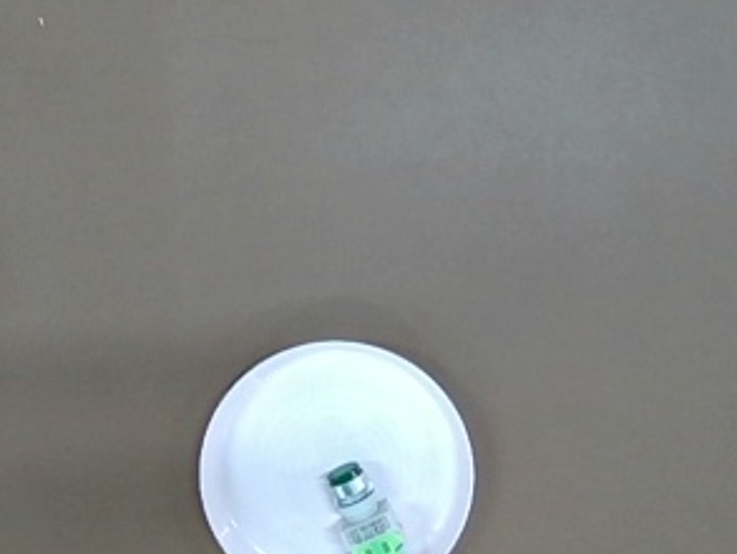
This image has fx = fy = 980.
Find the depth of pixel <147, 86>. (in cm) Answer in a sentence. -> Pixel <147, 86> has a depth from the camera of 64.6 centimetres.
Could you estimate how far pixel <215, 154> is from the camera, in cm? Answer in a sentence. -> Pixel <215, 154> has a depth from the camera of 65.0 centimetres.
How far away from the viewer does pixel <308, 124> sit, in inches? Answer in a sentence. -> Seen from the camera, pixel <308, 124> lies at a depth of 25.5 inches.
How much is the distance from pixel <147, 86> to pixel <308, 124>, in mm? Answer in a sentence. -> As the crow flies, pixel <147, 86> to pixel <308, 124> is 110 millimetres.
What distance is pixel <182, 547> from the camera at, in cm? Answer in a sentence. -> In camera coordinates, pixel <182, 547> has a depth of 67.3 centimetres.
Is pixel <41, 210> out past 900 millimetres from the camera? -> No.
